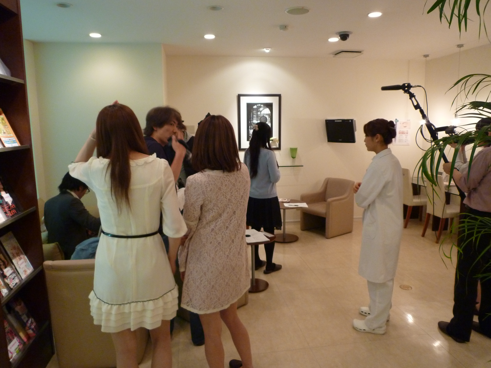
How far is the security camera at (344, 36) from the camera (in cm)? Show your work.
Edges: (336, 33), (351, 33)
Real size ~ 16.4 cm
Size in pixels = 351 - 336 = 15 px
Focal length ~ 350 px
Depth = focal length * real size / size in pixels = 350 * 16.4 / 15 = 382.7 cm
